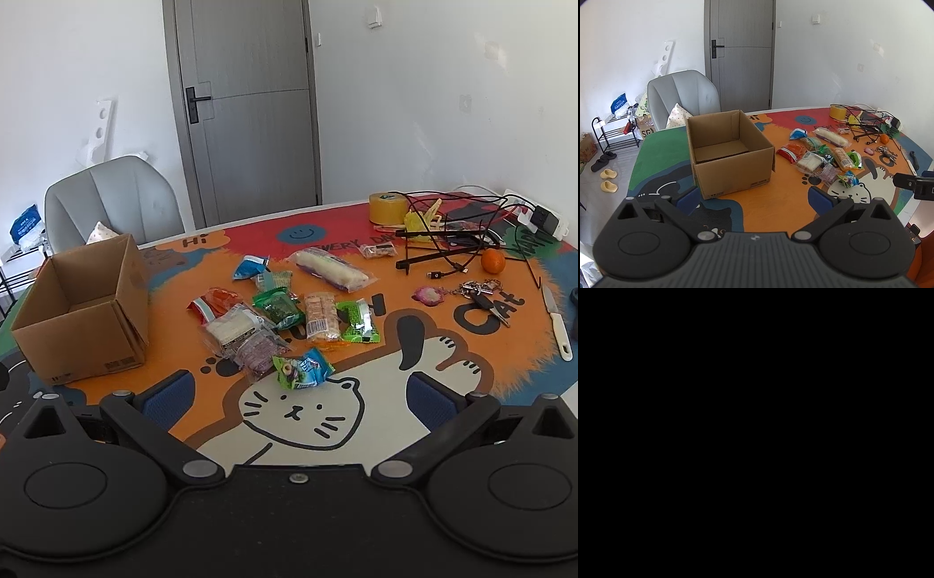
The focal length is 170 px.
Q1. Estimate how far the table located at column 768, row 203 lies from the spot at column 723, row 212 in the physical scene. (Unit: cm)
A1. Approximately 9.2 centimetres

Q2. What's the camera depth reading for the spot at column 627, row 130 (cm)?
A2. Approximately 151.1 centimetres

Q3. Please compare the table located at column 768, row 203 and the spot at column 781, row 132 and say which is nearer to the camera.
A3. The table located at column 768, row 203

